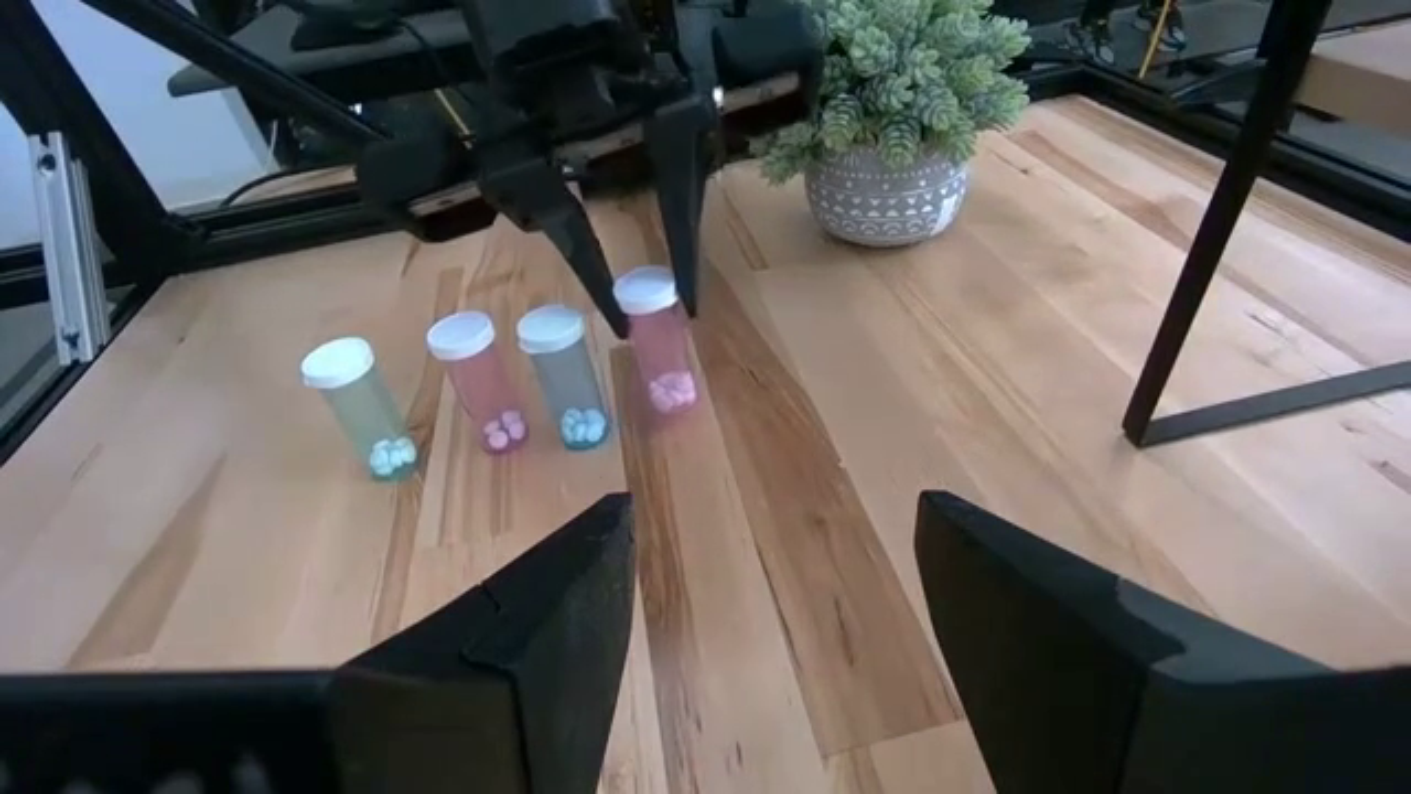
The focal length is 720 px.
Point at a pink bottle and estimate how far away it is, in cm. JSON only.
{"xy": [658, 362], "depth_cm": 31.1}
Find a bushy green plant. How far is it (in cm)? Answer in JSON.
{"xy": [896, 80], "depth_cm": 33.9}
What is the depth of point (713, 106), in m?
0.282
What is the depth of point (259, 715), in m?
0.035
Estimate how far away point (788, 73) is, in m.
0.288
